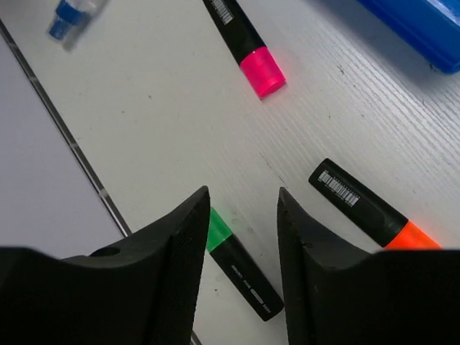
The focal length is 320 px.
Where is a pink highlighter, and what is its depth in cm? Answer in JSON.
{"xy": [250, 51], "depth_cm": 25.4}
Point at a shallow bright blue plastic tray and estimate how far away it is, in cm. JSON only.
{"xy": [451, 6], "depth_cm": 15.1}
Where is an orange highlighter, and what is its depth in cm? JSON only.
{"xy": [366, 209], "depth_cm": 23.0}
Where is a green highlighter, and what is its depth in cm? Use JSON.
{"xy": [226, 248], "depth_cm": 26.5}
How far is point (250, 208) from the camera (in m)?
0.27
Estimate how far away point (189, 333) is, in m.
0.10
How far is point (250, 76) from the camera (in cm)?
25.9
